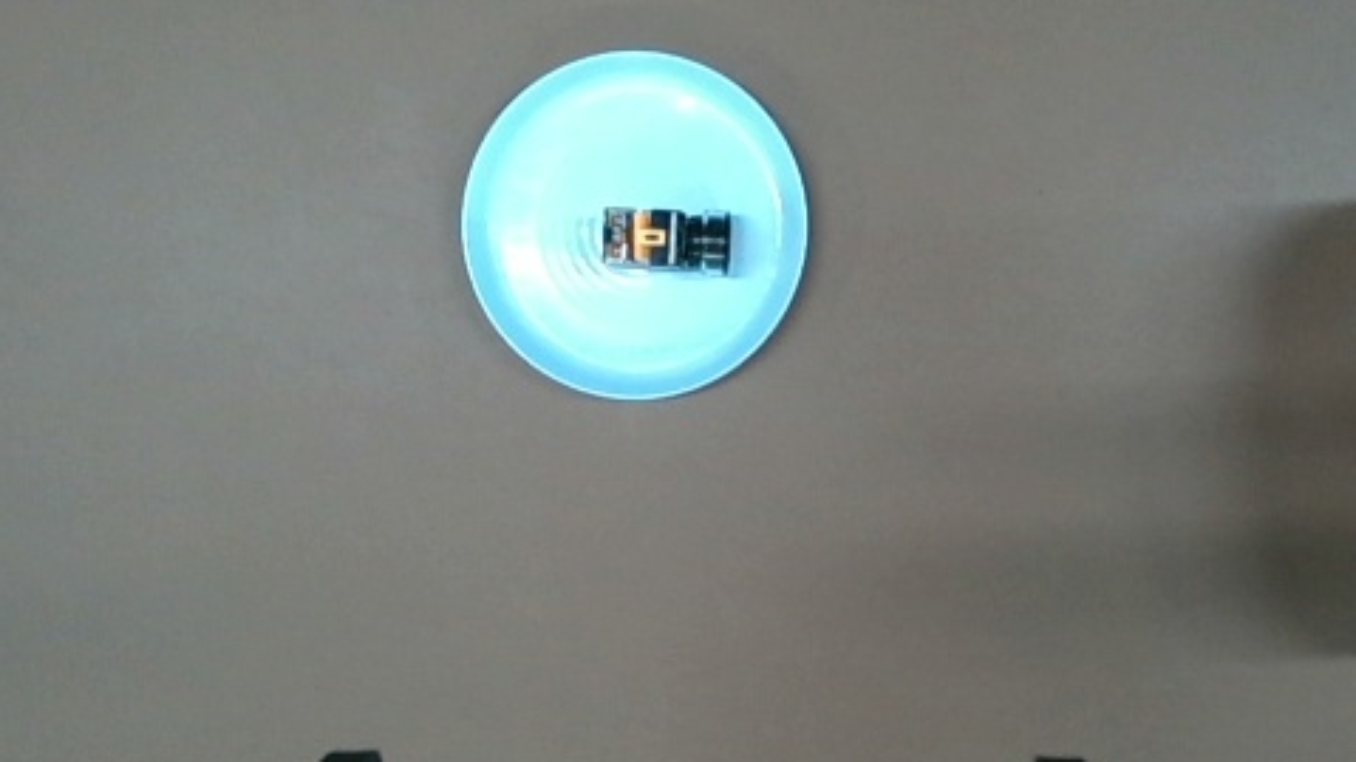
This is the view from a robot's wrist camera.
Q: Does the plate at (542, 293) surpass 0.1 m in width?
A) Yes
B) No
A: A
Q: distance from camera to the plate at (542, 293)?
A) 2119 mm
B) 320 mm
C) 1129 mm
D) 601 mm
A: D
